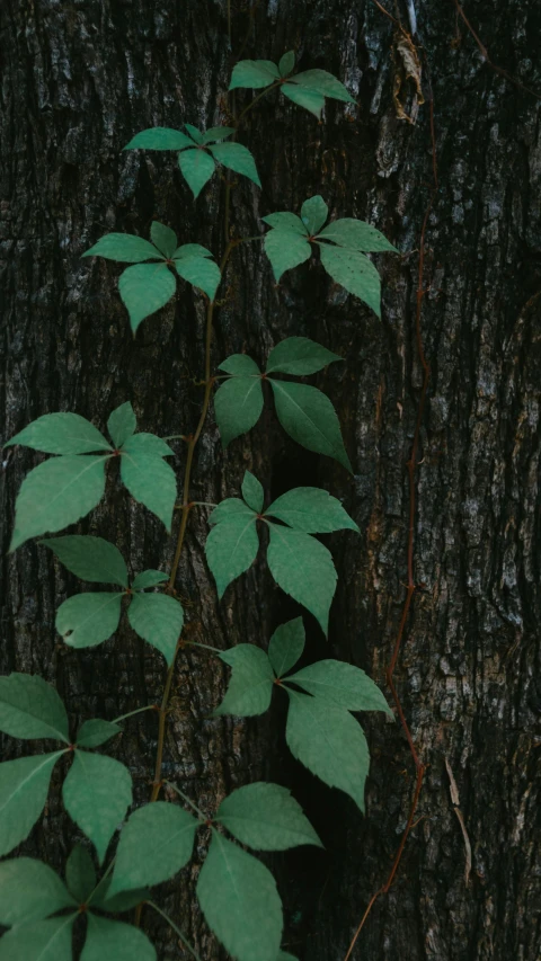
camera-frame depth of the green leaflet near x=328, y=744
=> 51.5 centimeters
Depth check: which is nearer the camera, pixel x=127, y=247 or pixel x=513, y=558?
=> pixel x=127, y=247
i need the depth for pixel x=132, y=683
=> 59.6 centimeters
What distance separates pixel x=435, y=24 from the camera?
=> 61.2 centimeters
